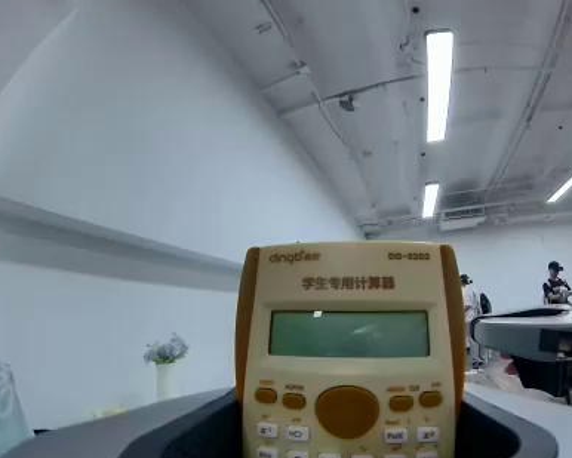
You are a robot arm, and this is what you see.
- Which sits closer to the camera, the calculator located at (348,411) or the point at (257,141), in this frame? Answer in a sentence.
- The calculator located at (348,411) sits closer.
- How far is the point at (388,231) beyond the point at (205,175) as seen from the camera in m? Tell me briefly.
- 4.07 m farther.
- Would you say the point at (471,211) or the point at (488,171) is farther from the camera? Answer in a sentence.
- I'd go with the point at (471,211).
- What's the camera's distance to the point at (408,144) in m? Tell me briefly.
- 2.97 m or so.
